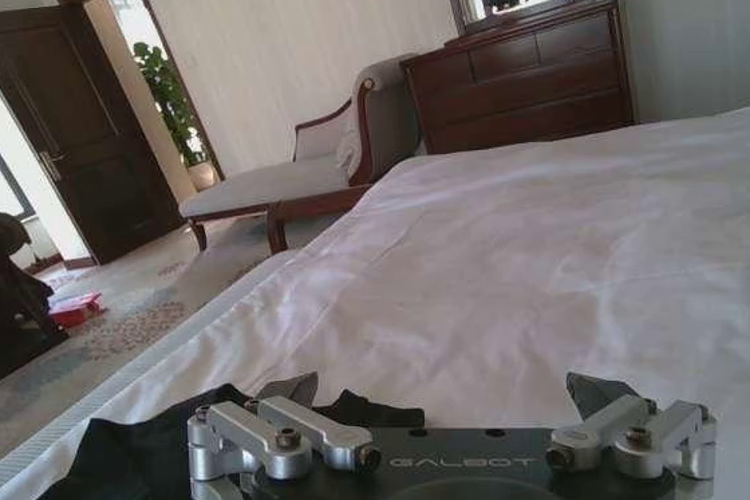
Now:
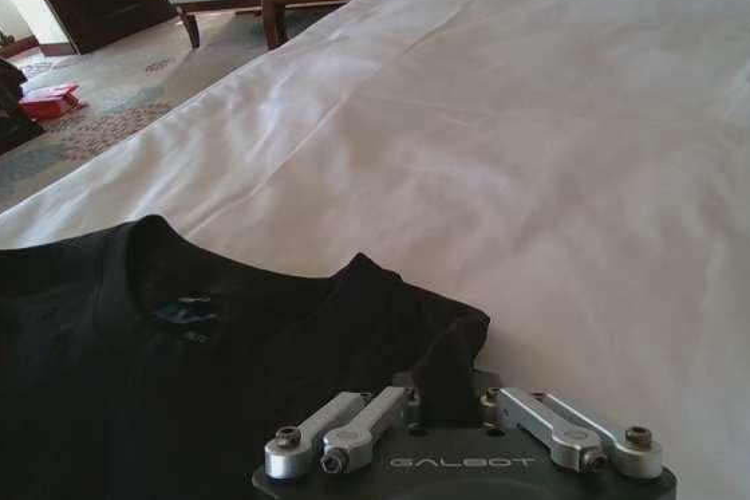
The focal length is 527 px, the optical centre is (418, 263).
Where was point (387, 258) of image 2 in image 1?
[361, 391]
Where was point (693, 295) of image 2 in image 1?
[510, 389]
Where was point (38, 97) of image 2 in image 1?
[64, 307]
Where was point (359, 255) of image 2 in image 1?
[345, 390]
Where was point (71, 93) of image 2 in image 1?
[94, 300]
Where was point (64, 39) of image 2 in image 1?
[87, 254]
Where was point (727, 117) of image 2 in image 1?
[546, 293]
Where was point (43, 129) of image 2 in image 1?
[68, 335]
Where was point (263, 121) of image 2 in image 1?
[281, 319]
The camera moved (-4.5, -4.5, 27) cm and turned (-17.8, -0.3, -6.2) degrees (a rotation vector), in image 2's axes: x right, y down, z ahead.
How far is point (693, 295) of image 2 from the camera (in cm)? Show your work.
Same point in image 1: (510, 389)
Lens distortion: small
With the camera's turn undone = (510, 389) rotated by (17.8, 0.3, 6.2) degrees = (505, 232)
Disparity in x = 505 - 693 = -188 px
Pixels from centre = 505 - 418 = 87 px
Depth = (focal length * move right - pixels from centre * move ahead) / disparity = (527 * (-4.5) - 87 * 27) / (-188) = (-2371.5 - 2349) / (-188) = -4720.5 / (-188) = 25.1 cm
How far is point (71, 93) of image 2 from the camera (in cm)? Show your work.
Same point in image 1: (94, 300)
Lens distortion: small
With the camera's turn undone = (94, 300) rotated by (17.8, 0.3, 6.2) degrees = (93, 97)
Disparity in x = 93 - 71 = 22 px
Pixels from centre = 93 - 418 = -325 px
Depth = (focal length * move right - pixels from centre * move ahead) / disparity = (527 * (-4.5) - (-325) * 27) / 22 = (-2371.5 - (-8775)) / 22 = 6403.5 / 22 = 291.1 cm
